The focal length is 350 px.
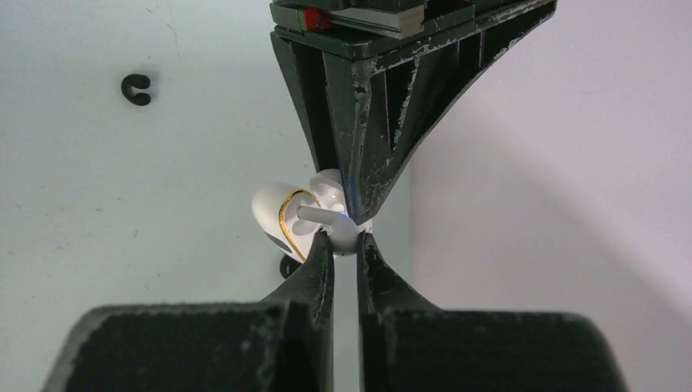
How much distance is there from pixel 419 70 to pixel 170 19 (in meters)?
0.291

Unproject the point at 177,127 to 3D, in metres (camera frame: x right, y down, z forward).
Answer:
(-0.166, -0.068, 0.339)

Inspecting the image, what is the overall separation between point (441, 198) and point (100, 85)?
0.517 m

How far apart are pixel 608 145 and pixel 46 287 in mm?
621

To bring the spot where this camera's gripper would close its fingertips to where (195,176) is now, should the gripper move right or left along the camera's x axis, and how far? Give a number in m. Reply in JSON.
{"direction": "left", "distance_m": 0.157}

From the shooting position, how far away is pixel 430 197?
64.8 centimetres

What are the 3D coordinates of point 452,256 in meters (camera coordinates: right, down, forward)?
(0.191, 0.108, 0.646)

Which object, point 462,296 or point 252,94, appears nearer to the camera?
point 252,94

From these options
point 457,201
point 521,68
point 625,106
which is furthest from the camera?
point 457,201

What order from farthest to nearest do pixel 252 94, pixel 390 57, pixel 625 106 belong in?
1. pixel 625 106
2. pixel 252 94
3. pixel 390 57

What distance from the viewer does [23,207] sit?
26.5 centimetres

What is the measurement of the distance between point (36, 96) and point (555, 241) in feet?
2.028

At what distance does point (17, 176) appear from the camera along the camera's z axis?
0.261 m

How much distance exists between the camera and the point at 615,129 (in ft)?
1.445

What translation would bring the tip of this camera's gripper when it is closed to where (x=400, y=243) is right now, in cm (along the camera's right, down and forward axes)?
(9.8, 7.0, 51.6)

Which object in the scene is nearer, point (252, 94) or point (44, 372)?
point (44, 372)

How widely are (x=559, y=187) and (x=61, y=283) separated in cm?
58.7

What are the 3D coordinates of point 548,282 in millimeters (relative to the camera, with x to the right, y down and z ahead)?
(310, 133, 541)

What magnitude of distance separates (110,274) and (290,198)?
25.3 centimetres

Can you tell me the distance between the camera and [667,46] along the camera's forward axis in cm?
39.2

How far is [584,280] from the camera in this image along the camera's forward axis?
0.505 metres

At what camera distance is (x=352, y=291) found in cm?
8.7

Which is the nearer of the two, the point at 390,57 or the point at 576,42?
the point at 390,57

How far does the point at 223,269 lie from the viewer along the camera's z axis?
1.310ft

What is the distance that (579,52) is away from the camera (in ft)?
1.467

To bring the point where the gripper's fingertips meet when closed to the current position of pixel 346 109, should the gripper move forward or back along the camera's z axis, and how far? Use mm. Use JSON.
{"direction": "back", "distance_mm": 29}

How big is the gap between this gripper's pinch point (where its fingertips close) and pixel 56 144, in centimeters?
26.8
